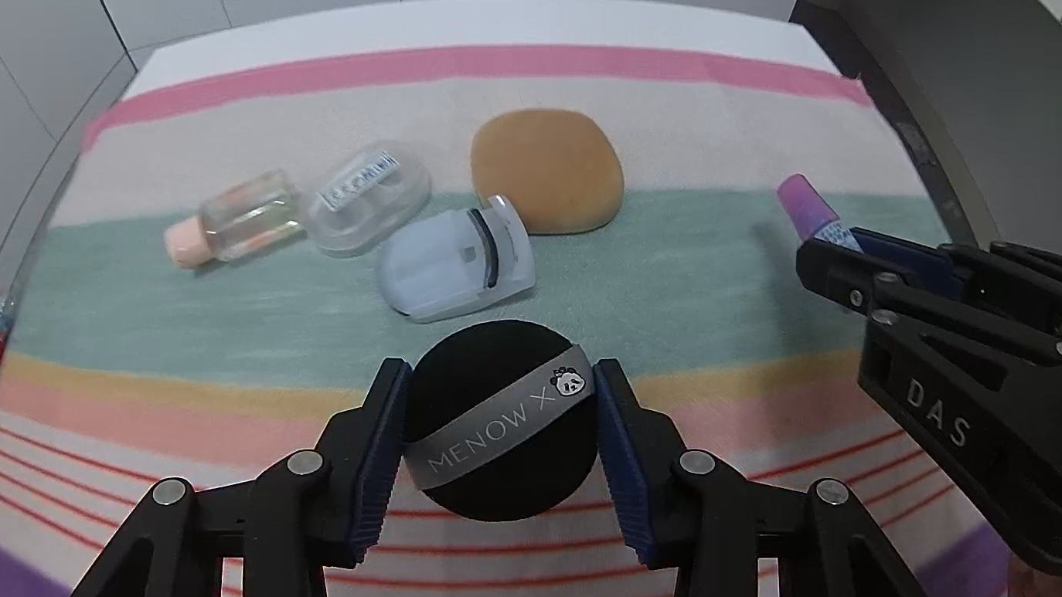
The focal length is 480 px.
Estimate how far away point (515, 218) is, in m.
0.175
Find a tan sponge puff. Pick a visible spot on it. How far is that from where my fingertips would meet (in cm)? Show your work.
Where the fingertips would meet: at (495, 376), depth: about 13.1 cm
Tan sponge puff: at (553, 164), depth: about 19.2 cm
Forward = object depth - fingertip depth = 19.2 - 13.1 = 6.1 cm
Right of the fingertips: about 2.4 cm
Down from the fingertips: about -7.1 cm
Distance = sqrt(forward^2 + right^2 + down^2) = sqrt(6.1^2 + 2.4^2 + (-7.1)^2) = 9.7 cm
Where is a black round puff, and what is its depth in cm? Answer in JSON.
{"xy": [476, 359], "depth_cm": 11.8}
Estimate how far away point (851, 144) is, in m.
0.228
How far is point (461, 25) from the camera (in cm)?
27.7
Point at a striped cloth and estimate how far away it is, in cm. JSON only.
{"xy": [141, 370], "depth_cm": 15.7}
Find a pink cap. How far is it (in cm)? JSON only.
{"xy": [188, 251], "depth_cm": 16.8}
